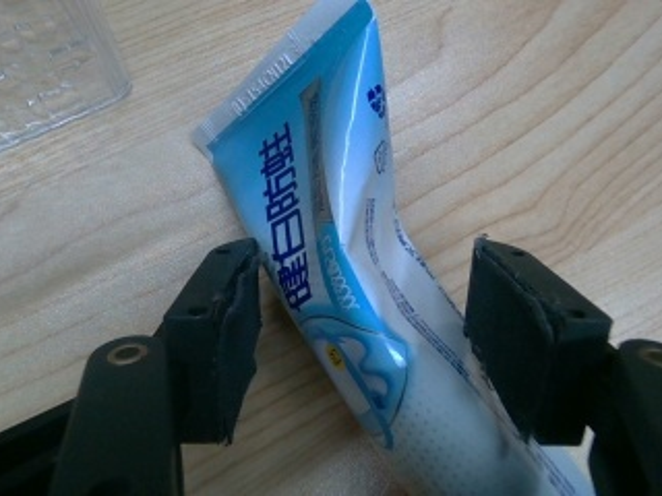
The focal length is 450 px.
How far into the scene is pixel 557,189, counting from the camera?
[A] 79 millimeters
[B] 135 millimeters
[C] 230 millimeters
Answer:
[B]
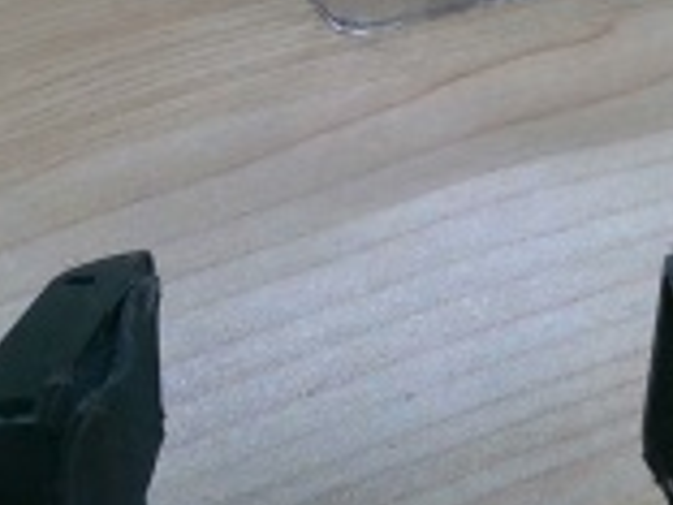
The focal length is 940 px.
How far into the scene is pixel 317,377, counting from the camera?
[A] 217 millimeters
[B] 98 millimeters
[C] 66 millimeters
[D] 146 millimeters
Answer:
[D]
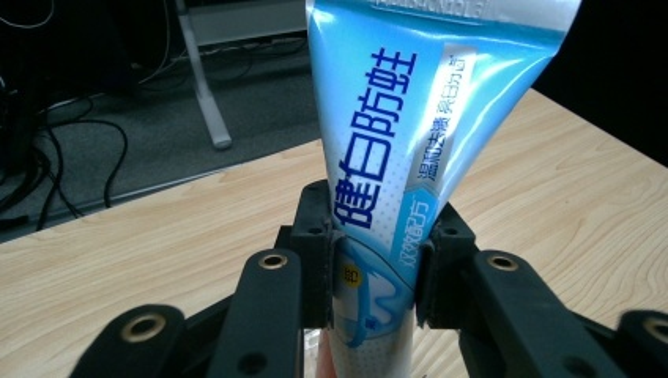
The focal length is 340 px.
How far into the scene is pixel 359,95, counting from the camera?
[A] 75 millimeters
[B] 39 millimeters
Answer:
[A]
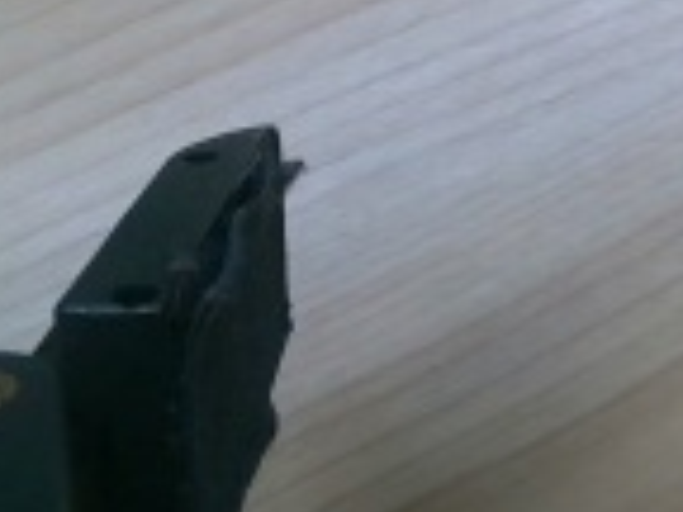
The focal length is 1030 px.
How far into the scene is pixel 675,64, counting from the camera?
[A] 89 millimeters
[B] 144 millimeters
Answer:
[B]
